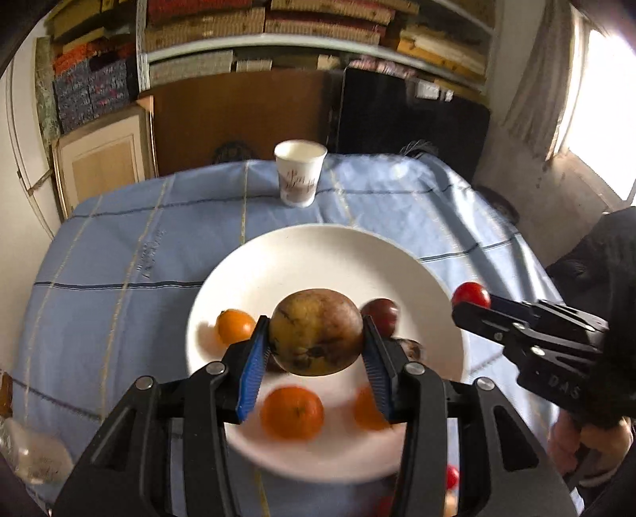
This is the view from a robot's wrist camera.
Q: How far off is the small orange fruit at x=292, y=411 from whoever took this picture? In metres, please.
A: 0.139
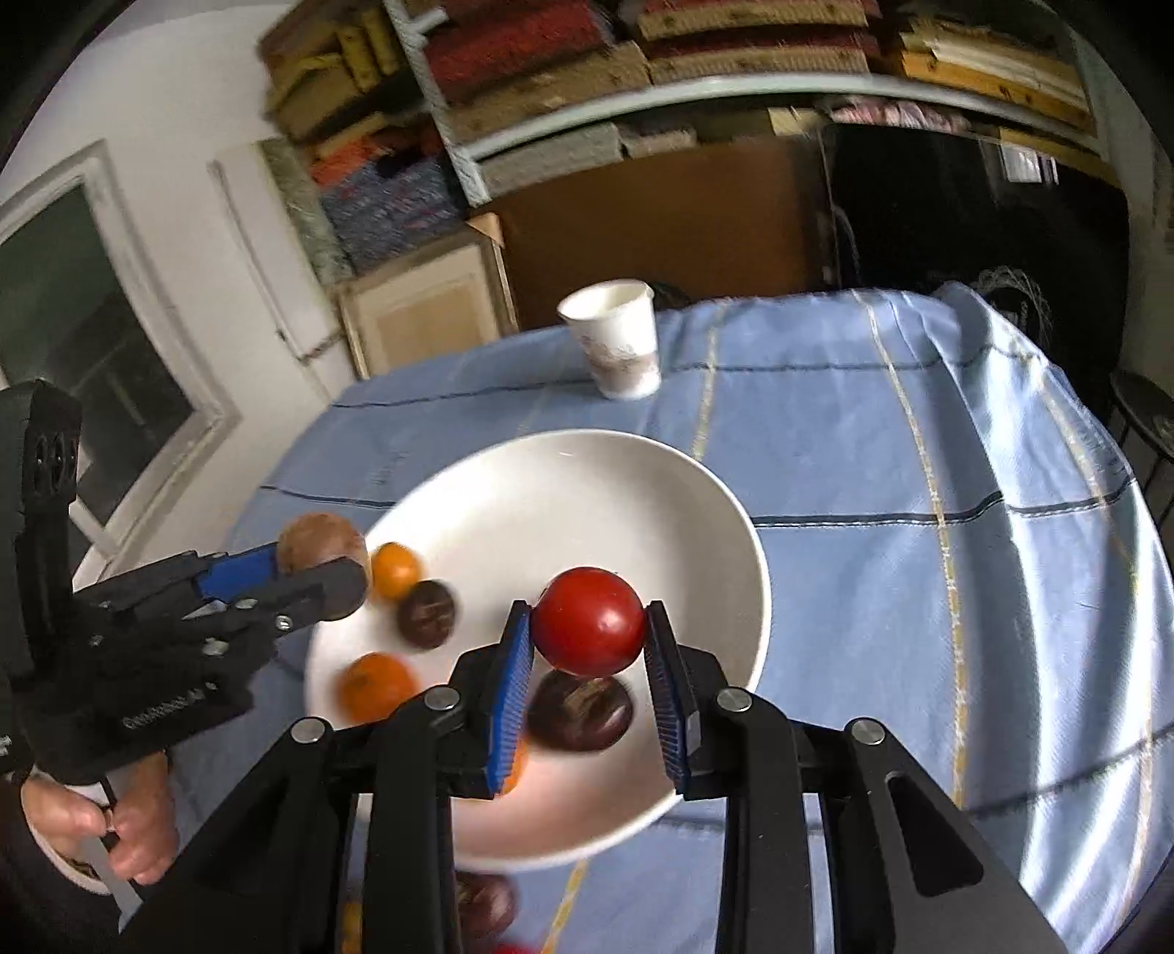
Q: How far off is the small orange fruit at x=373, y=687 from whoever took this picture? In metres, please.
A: 0.186
